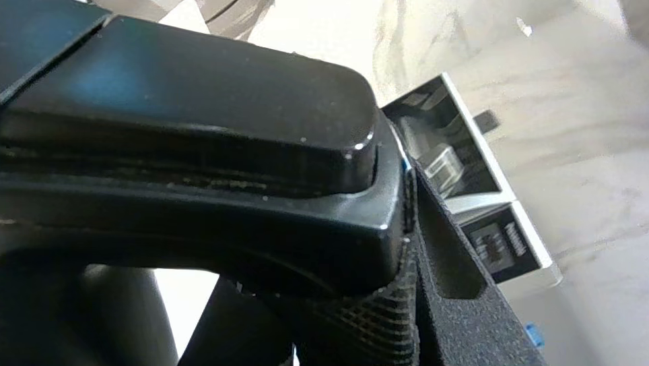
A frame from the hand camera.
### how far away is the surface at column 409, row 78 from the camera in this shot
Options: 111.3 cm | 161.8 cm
161.8 cm

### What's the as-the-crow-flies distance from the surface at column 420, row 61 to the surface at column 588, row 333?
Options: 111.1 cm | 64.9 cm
111.1 cm

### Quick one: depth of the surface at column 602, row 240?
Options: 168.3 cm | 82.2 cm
82.2 cm

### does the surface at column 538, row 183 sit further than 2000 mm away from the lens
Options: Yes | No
No

